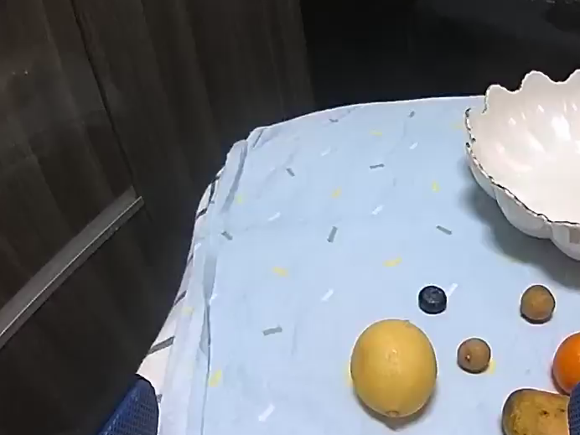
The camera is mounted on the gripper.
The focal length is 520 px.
Which is nearer the left edge of the frame, the lemon or the mango? Answer in JSON.
Answer:
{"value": "the lemon"}
Which would be the incorrect pick if the instruction was 'take the one on the right in this view', the blueberry or the mango? Answer in JSON.
Answer:
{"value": "the blueberry"}
As a diptych made by cutting this image in two, which panel shows the blueberry, right or left? Answer in JSON.
Answer:
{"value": "right"}
